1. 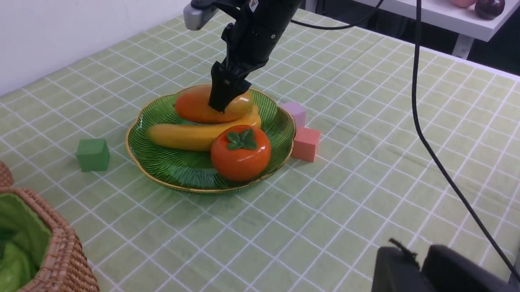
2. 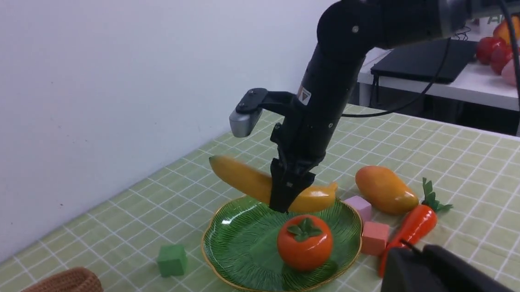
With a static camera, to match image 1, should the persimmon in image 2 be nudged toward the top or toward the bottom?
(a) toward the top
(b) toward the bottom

a

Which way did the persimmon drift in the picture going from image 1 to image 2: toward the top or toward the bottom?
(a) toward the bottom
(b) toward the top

a

